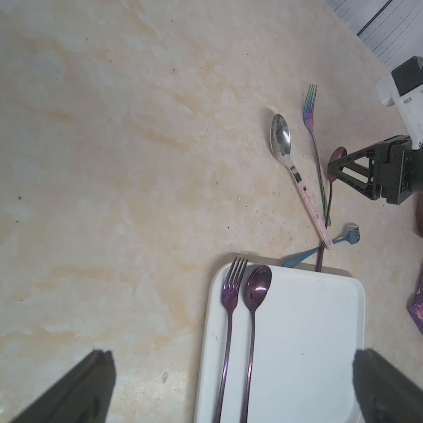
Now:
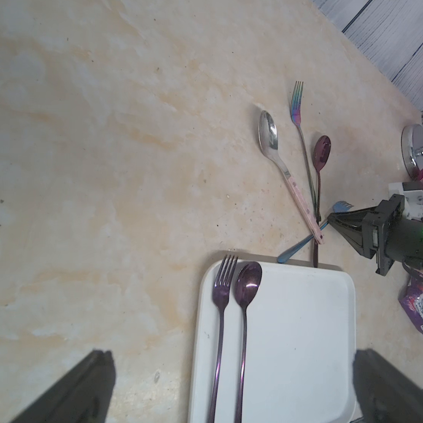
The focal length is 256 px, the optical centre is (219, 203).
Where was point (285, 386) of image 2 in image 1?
[291, 391]
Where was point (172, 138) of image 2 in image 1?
[186, 139]
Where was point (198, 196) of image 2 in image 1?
[210, 198]
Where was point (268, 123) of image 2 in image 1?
[281, 127]
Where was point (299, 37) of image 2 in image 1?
[313, 40]
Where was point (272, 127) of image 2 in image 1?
[285, 131]
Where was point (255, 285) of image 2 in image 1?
[264, 289]
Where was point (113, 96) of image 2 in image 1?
[129, 96]
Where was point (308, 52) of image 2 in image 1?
[322, 55]
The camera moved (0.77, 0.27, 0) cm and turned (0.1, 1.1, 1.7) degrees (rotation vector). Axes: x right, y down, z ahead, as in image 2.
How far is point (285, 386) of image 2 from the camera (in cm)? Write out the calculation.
Same point in image 1: (291, 391)
Lens distortion: small, but non-square pixels can throw off triangulation
Depth ≈ 33.4 cm
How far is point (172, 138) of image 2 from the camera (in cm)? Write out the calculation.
Same point in image 1: (186, 139)
Lens distortion: small
With the camera's turn undone = (186, 139) rotated by (-0.1, -1.1, -1.7) degrees = (179, 140)
Parallax in x = 179 − 172 = 7 px, too small to triangulate
Depth ≈ 29.2 cm
